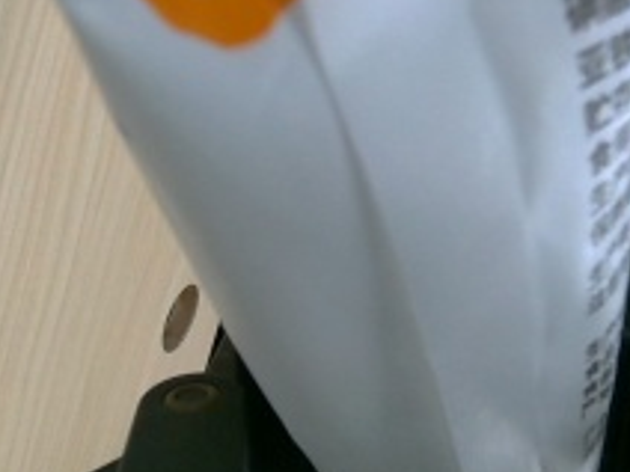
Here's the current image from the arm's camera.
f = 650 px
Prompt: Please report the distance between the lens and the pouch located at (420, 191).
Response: Somewhere near 5.0cm.

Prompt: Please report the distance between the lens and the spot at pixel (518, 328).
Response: Somewhere near 5.9cm.

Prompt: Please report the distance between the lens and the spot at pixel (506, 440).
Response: Somewhere near 6.8cm.

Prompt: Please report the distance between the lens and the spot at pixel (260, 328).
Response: Somewhere near 6.3cm.

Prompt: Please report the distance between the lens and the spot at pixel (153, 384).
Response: Somewhere near 44.3cm.

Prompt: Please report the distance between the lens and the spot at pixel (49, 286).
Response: Somewhere near 29.6cm.

